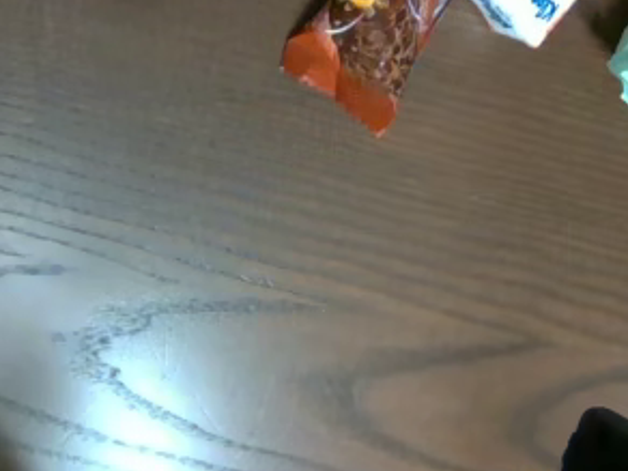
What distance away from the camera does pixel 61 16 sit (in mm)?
248

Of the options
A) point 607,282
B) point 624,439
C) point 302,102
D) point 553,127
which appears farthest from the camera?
point 607,282

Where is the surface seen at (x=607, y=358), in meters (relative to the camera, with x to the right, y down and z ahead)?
(0.139, 0.058, 0.357)

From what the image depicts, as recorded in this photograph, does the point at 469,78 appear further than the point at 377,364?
No

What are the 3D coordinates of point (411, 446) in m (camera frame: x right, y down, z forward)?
(0.045, 0.099, 0.345)

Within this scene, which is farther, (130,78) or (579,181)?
(579,181)

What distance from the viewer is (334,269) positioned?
1.008ft

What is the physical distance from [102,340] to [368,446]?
13.5cm

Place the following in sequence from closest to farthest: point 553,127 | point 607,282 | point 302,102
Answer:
point 302,102
point 553,127
point 607,282

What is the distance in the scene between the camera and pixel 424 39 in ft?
0.867

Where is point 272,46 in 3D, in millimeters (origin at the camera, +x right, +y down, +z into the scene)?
(-17, -75, 272)

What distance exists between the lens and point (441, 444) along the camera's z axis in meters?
0.348

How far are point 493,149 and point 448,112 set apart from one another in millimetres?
27

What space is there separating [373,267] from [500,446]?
0.118 meters

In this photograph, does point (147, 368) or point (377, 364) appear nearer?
point (147, 368)

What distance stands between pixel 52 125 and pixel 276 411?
0.525ft

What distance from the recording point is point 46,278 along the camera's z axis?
0.276 m

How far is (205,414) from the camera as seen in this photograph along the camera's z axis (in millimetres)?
312

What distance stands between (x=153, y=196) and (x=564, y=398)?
0.729ft

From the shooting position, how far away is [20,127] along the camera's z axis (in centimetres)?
25.6

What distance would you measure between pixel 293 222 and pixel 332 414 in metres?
0.094

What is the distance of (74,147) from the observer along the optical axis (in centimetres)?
26.3

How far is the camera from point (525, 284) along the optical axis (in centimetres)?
33.4
